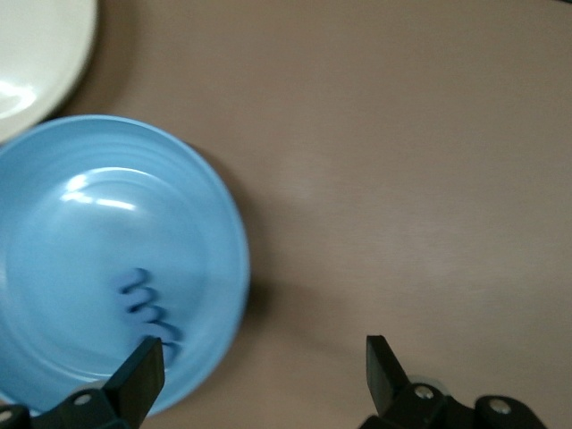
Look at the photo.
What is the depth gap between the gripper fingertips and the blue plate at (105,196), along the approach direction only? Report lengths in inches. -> Approx. 3.4 in.
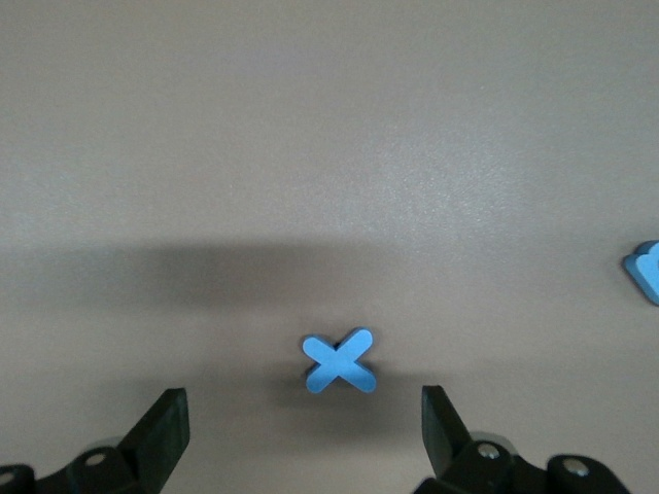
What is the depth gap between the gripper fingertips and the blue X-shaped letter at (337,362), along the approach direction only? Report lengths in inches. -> Approx. 0.6 in.
